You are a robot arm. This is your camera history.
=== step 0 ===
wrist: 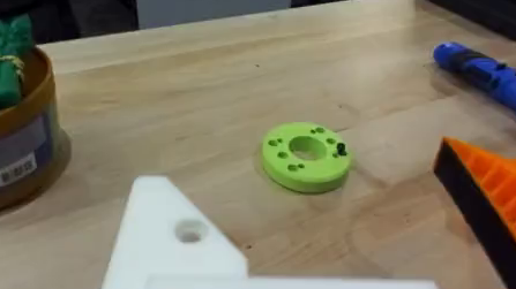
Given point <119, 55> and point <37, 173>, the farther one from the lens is point <119, 55>.
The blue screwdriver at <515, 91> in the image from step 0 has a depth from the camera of 0.526 meters.
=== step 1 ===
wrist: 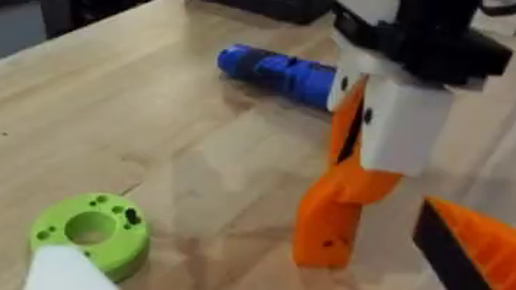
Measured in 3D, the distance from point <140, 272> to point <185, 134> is 0.194 meters.
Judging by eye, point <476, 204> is 0.484 meters from the camera.
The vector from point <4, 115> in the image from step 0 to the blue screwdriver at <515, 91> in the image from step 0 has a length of 0.551 meters.
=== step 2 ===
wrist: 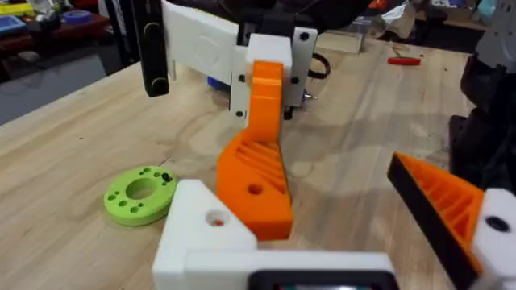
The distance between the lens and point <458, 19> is 1.365 meters.
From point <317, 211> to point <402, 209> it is 0.107 meters.
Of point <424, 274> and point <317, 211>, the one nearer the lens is point <424, 274>.
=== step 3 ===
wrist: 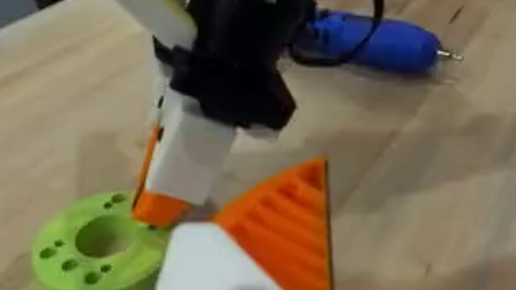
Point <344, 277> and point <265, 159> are 0.135 meters apart.
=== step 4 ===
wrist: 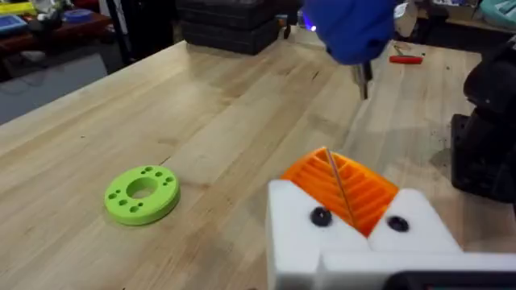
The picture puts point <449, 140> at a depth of 0.482 meters.
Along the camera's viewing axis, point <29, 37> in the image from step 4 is 1.204 meters out.
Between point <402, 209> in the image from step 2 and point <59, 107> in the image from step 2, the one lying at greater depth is point <59, 107> in the image from step 2.
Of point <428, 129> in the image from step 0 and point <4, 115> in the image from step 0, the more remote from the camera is point <428, 129> in the image from step 0.
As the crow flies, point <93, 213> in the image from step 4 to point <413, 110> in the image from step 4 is 0.558 meters.
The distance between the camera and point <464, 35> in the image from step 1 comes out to 0.298 meters.
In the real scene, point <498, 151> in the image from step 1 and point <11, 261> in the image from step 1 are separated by 0.460 meters, point to point.
